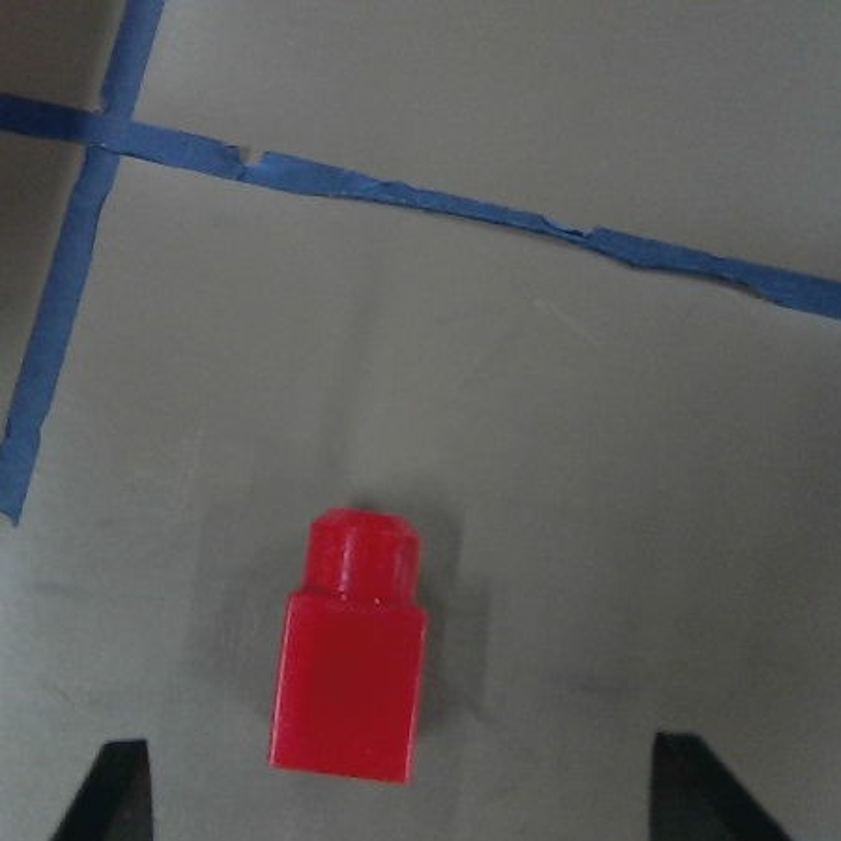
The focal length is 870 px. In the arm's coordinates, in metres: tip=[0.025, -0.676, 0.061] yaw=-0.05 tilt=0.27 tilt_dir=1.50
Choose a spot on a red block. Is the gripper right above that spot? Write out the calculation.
Red block: pixel (348, 696)
Going straight down, the gripper lands at: (388, 736)
Error right in the picture ~ -0.008 m
Error up in the picture ~ 0.009 m
Picture right, in the arm's axes = (cos(yaw), sin(yaw)) = (cos(-0.05), sin(-0.05)) = (0.999, -0.050)
Picture up, in the arm's axes = (-sin(yaw), cos(yaw)) = (0.050, 0.999)
Move = error right * picture right + error up * picture up = -0.008 * (0.999, -0.050) + 0.009 * (0.050, 0.999) = (-0.008, 0.009) m
Target = tip + move = (0.025, -0.676) + (-0.008, 0.009) = (0.017, -0.667) m
Distance to move = sqrt((-0.008)**2 + 0.009**2) = 0.012 m
Lined up (within 0.02 m)? 0.012 < 0.02, so yes
